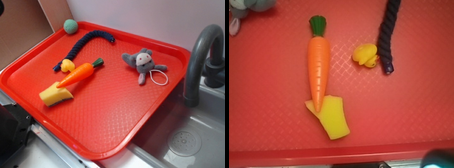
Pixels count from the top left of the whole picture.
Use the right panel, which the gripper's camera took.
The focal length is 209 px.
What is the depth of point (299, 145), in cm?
26.8
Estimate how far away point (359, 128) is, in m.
0.271
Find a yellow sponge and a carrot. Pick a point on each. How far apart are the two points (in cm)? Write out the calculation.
Yellow sponge: pixel (330, 116), depth ≈ 24.5 cm
Carrot: pixel (319, 61), depth ≈ 24.9 cm
Difference across the image ≈ 6.6 cm
Depth difference = 24.9 − 24.5 = 0.4 cm
Straight-line distance = √(difference across the image² + depth difference²) = √(6.6² + 0.4²) = 6.6 cm
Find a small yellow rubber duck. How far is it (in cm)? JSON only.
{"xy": [367, 55], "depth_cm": 25.5}
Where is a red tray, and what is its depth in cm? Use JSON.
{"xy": [340, 155], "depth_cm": 25.5}
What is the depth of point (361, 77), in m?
0.276
